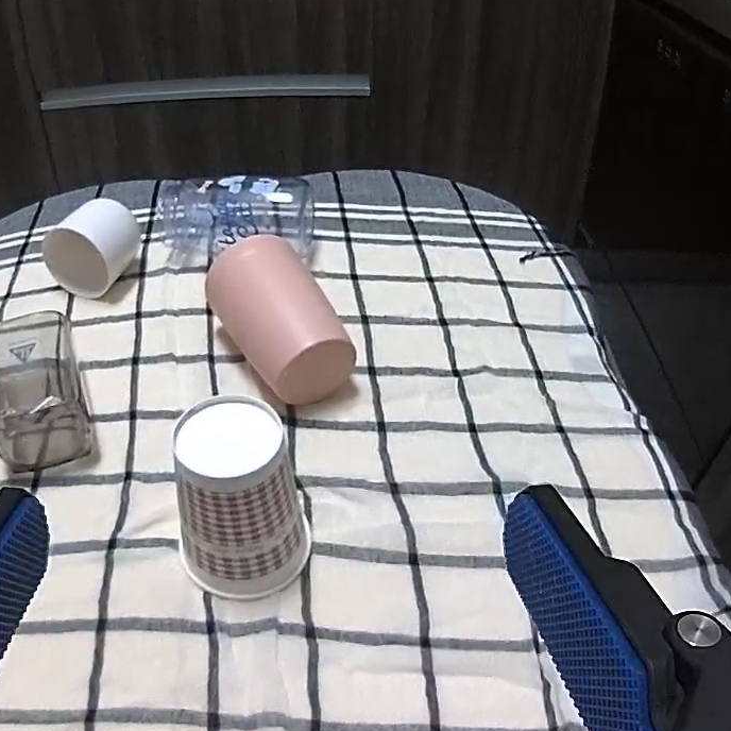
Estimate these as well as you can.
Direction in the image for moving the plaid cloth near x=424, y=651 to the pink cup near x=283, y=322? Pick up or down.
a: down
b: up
b

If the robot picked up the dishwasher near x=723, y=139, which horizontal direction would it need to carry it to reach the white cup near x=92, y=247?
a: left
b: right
a

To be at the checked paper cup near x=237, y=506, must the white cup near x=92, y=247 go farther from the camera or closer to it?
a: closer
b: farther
a

